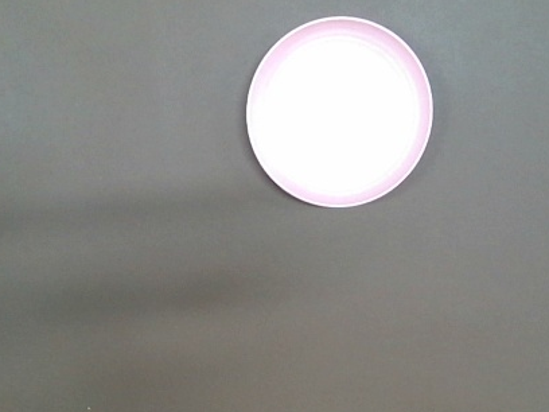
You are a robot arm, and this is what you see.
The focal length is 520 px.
[request] Does the pink plate located at 341,93 surpass 40 centimetres in width? True or false?
[reply] false
[request] For this image, determine the depth of the pink plate located at 341,93. (in cm)
[reply] 56.0 centimetres
